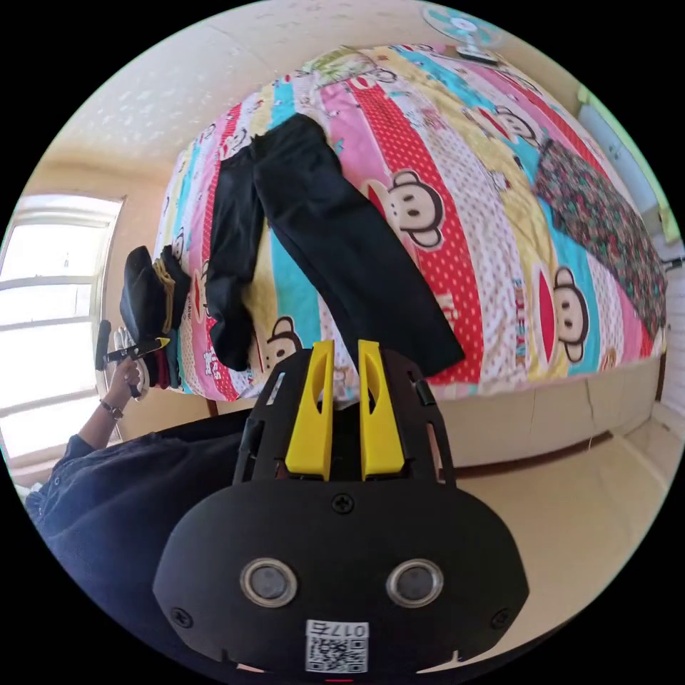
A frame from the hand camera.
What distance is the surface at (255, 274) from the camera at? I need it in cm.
45.0 cm

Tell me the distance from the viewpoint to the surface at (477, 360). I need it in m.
0.299 m

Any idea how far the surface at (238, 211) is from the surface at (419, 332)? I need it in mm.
571 mm

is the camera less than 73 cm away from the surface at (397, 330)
Yes

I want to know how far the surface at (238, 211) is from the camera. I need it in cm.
44.7 cm

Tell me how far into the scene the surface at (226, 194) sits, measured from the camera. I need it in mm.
461 mm

